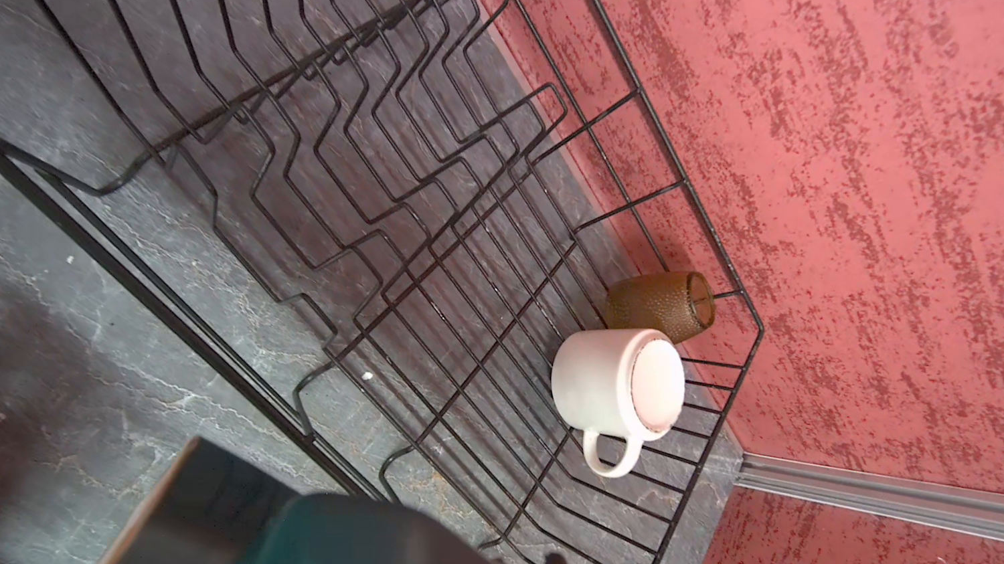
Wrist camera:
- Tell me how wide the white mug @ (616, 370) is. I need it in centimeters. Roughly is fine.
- 11 cm
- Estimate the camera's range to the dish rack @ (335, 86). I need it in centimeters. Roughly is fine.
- 33 cm
